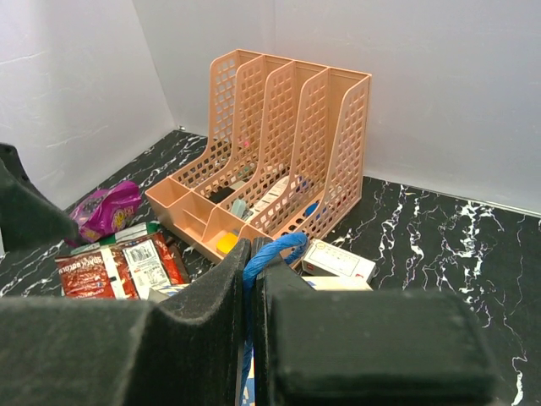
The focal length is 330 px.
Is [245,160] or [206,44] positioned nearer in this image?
[245,160]

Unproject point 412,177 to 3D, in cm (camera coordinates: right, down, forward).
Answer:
(31.5, -6.5, 74.0)

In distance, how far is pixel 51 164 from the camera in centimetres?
78.8

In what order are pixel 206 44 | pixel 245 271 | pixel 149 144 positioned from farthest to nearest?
pixel 149 144, pixel 206 44, pixel 245 271

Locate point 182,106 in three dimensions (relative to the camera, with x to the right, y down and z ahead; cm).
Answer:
(-27.0, -30.3, 100.6)

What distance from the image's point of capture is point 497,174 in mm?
649

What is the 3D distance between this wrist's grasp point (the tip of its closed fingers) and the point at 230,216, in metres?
0.461

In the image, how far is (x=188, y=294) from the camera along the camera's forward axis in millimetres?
85

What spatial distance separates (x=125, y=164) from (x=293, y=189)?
549mm

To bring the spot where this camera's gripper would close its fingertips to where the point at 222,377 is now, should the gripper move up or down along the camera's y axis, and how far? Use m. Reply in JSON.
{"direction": "down", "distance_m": 0.023}

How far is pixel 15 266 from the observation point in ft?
2.270

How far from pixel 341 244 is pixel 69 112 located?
27.79 inches

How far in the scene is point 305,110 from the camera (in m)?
0.580

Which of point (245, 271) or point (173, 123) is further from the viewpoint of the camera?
point (173, 123)

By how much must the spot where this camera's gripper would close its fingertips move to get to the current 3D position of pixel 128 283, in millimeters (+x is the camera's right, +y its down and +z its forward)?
(-223, 109, 389)

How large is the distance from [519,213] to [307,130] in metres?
0.448

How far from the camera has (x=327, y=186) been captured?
57.9cm

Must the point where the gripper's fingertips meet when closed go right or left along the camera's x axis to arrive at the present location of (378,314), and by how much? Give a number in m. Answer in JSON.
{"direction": "right", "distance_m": 0.019}

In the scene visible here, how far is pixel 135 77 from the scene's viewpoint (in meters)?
0.913

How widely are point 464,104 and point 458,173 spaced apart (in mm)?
149

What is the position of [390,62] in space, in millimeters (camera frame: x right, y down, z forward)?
(228, -274, 627)

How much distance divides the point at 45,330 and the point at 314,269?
0.561 m

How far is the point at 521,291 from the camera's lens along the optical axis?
524 mm

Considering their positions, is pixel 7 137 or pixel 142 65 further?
pixel 142 65

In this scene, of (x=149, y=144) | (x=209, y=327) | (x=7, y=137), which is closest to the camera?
(x=209, y=327)

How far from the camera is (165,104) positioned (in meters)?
1.026

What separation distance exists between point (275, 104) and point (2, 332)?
640 mm
